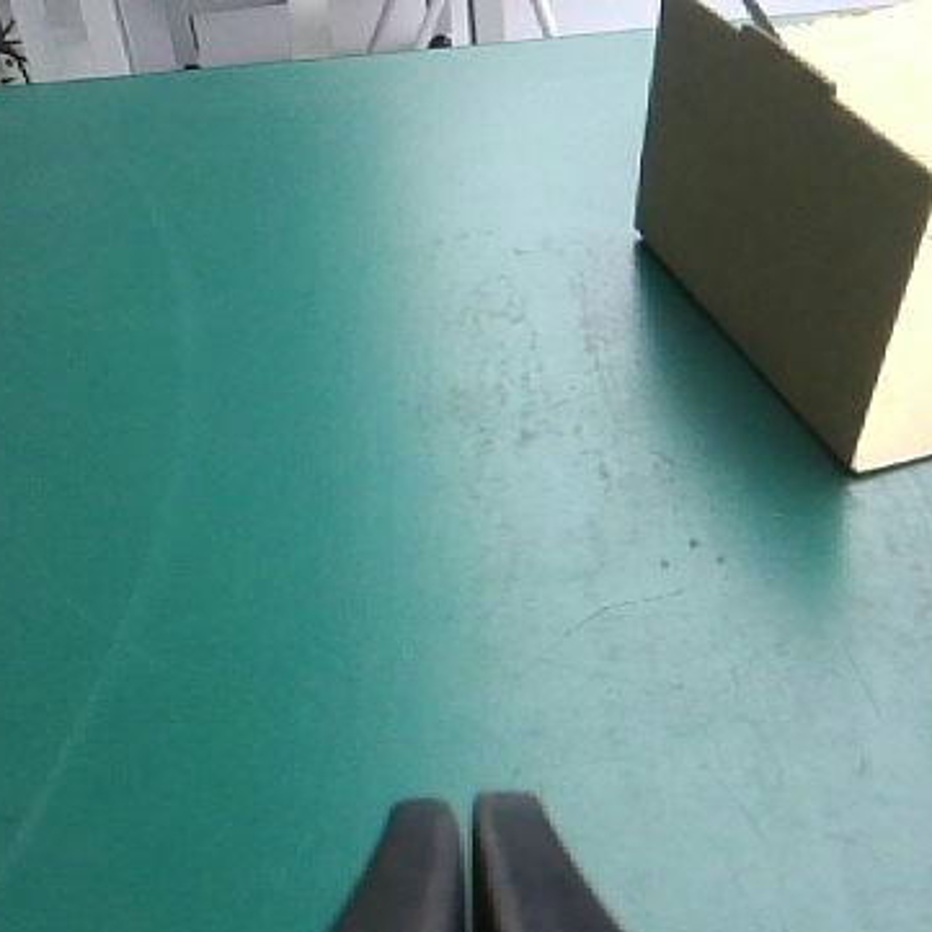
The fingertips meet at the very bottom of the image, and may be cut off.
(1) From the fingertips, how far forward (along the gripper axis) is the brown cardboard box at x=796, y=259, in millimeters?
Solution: I'd say 323 millimeters.
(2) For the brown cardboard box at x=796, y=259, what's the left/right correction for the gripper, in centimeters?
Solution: Around 11.4 centimeters right.
